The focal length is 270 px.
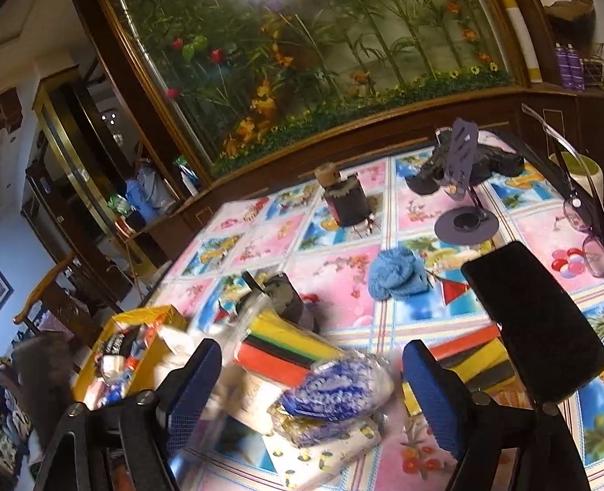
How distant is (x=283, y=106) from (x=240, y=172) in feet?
1.45

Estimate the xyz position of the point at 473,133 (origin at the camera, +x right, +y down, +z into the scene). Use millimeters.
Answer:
(166, -114, 211)

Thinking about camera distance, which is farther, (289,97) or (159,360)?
(289,97)

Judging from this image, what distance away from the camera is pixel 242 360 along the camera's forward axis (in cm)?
19.6

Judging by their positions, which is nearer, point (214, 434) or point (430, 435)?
point (430, 435)

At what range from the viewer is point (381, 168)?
536mm

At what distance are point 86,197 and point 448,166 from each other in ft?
8.99

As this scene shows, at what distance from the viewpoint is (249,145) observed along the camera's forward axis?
1421 mm

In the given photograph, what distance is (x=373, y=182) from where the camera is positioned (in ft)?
1.62

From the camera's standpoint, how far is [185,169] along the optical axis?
1.63 metres

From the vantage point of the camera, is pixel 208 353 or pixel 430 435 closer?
pixel 208 353

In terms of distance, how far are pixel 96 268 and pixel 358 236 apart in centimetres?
377.4

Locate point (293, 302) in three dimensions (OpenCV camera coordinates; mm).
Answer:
(-8, 50, 234)

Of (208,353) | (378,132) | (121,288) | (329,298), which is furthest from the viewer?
(121,288)

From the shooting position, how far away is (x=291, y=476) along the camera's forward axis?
0.13 m

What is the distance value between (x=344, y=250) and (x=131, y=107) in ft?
5.94

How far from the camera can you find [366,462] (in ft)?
0.46

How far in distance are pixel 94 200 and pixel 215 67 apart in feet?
5.38

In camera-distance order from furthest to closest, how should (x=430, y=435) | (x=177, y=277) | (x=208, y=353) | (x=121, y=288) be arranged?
1. (x=121, y=288)
2. (x=177, y=277)
3. (x=430, y=435)
4. (x=208, y=353)

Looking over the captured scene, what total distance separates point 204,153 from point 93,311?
3405 millimetres

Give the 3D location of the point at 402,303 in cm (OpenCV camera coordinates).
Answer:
(9.7, 5.5, 24.4)

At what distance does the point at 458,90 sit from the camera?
938 millimetres

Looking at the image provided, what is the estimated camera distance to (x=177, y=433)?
62 mm
